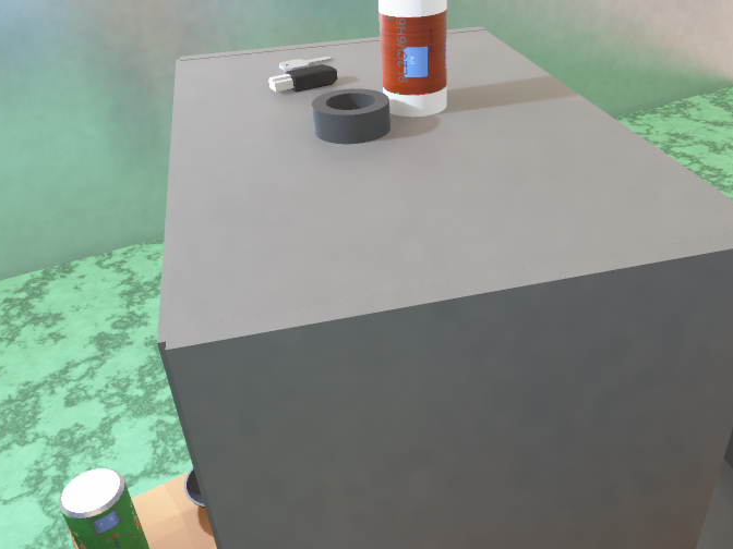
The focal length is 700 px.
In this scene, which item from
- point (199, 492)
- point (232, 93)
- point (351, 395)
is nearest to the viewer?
point (351, 395)

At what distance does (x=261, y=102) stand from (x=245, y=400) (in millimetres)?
283

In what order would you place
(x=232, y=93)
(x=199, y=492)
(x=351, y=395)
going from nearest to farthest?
(x=351, y=395) < (x=232, y=93) < (x=199, y=492)

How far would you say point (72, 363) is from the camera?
2668 mm

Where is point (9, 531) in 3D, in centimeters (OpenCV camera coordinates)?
(-100.7, 72.6, 204.6)

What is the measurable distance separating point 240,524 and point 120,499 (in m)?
0.48

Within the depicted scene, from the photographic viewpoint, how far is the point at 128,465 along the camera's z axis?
2.22m

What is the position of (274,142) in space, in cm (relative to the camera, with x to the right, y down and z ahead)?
(-5.8, -8.5, 45.1)

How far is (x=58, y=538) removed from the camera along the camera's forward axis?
201.0cm

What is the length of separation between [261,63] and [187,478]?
1.761ft

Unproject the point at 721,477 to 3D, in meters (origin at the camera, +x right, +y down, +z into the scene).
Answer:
(0.354, 0.203, 0.679)

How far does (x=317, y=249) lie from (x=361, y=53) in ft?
1.09

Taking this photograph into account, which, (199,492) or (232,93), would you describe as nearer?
(232,93)

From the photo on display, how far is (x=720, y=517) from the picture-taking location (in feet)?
2.10

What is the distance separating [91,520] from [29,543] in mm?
1505

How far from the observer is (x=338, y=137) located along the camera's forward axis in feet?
1.45

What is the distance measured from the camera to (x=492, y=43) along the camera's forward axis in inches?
24.39

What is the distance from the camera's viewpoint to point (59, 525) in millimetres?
2048

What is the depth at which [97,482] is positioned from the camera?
2.529 ft

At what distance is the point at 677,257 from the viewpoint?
307 millimetres

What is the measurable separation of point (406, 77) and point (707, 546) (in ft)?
1.62

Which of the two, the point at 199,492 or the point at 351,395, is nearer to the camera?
the point at 351,395
